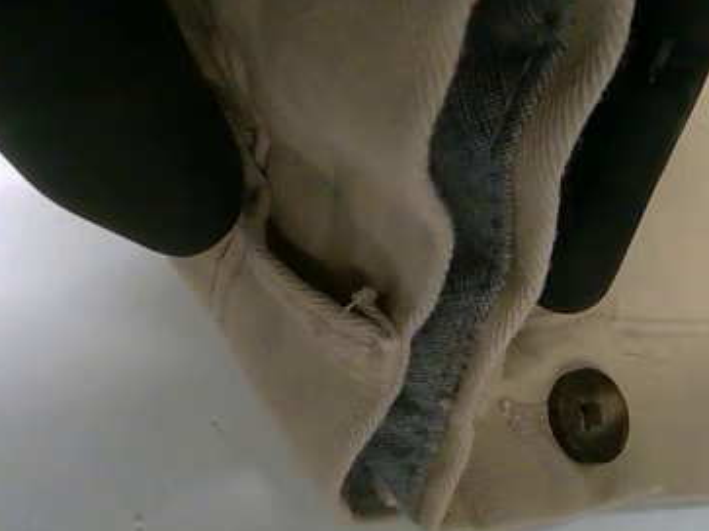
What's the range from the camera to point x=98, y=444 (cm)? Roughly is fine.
roughly 16 cm

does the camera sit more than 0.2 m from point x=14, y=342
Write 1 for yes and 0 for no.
0

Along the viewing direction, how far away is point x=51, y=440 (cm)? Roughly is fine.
roughly 15 cm

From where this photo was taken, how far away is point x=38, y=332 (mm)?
roughly 160 mm

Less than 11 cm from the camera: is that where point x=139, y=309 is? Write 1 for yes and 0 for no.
0

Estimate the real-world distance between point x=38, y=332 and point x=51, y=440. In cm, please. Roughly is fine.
roughly 2 cm

